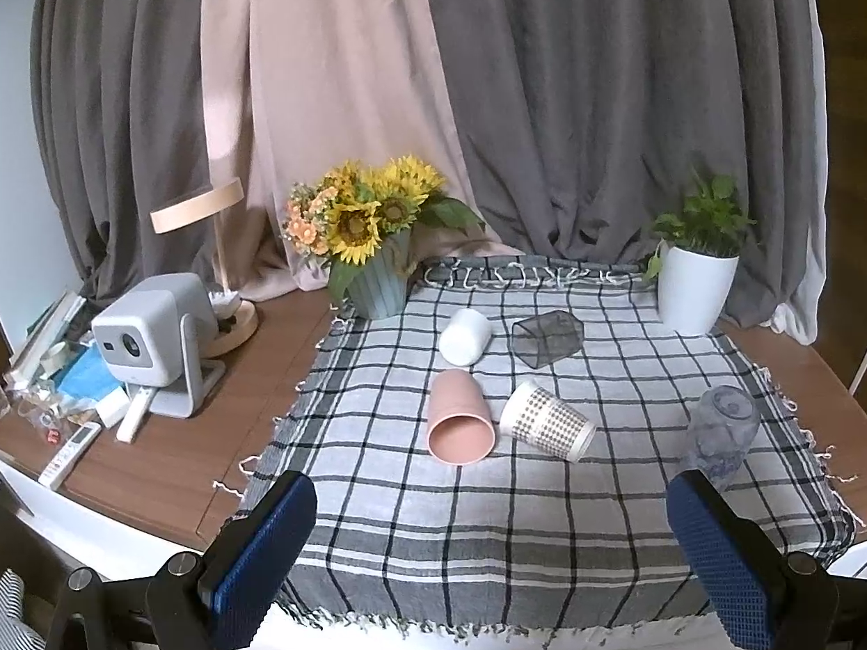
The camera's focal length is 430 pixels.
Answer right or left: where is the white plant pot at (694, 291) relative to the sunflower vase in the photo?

right

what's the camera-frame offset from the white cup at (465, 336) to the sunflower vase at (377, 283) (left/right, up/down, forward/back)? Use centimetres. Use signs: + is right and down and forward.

-15.6, -9.4, +9.8

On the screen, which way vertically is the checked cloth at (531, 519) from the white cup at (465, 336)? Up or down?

down

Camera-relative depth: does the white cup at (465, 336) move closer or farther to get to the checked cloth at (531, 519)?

closer

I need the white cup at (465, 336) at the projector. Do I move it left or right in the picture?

left

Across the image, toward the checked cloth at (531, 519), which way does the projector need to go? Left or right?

right

